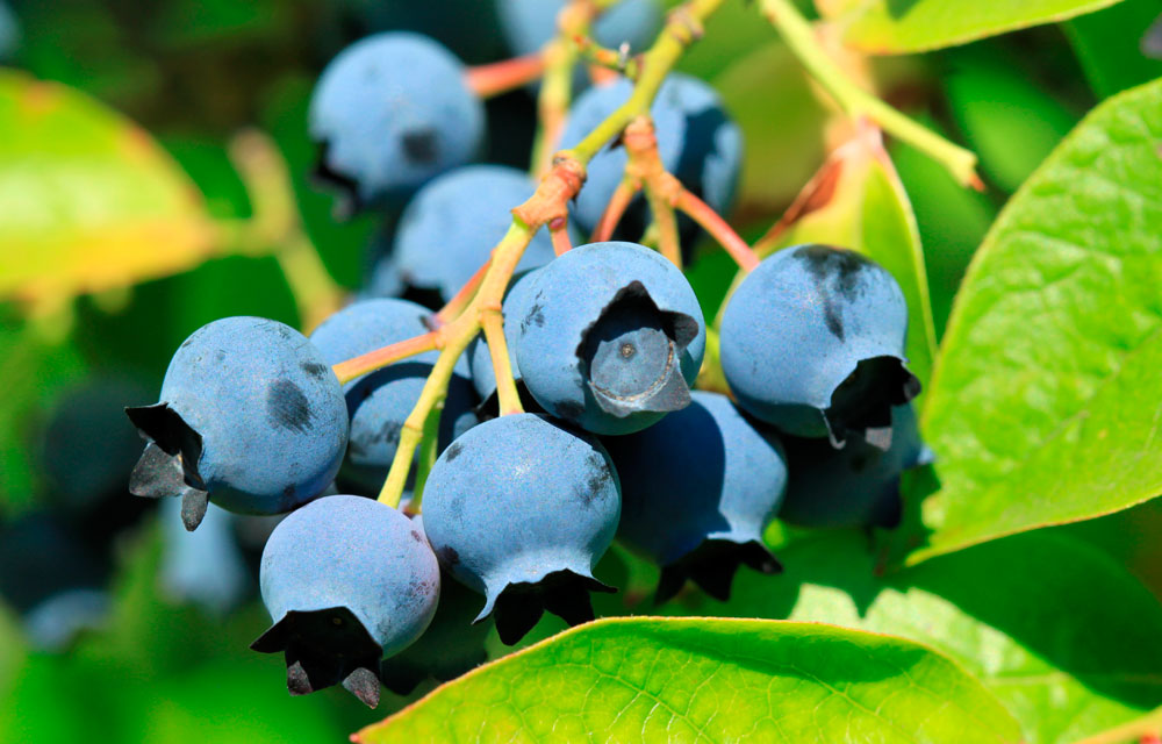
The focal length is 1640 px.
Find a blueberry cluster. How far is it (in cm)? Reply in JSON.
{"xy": [564, 374], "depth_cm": 11.1}
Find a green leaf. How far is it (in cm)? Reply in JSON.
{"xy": [870, 230], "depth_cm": 14.5}
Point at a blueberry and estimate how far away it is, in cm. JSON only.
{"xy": [524, 519], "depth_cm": 11.1}
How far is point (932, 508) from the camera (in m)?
0.135
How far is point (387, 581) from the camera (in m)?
0.111
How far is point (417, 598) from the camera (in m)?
0.113
